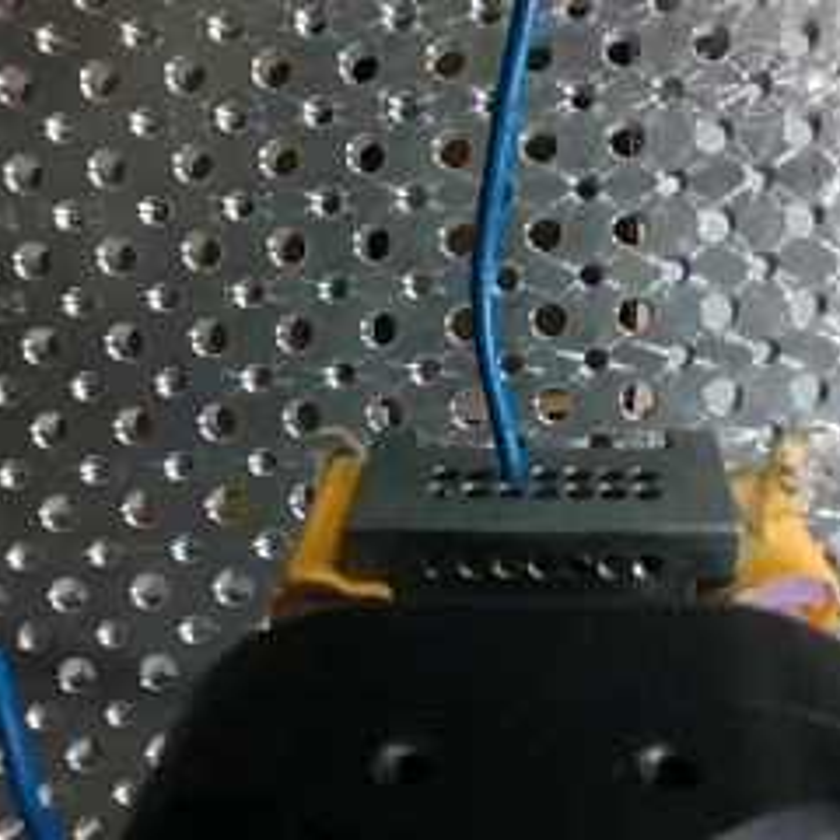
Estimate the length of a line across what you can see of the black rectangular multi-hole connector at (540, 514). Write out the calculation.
Physical size ≈ 4.1 cm
Endpoints: (351, 514), (733, 514)
Size in the image = 733 - 351 = 382 px
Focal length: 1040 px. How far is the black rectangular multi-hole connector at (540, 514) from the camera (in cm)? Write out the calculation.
Distance from the camera = focal length * physical size / size in the image = 1040 * 4.1 / 382 = 11.2 cm
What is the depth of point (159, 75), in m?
0.243
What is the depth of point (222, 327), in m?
0.253
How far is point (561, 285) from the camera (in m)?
0.245
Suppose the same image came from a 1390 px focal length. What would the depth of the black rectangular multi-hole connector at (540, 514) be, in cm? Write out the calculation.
Distance from the camera = focal length * physical size / size in the image = 1390 * 4.1 / 382 = 14.9 cm
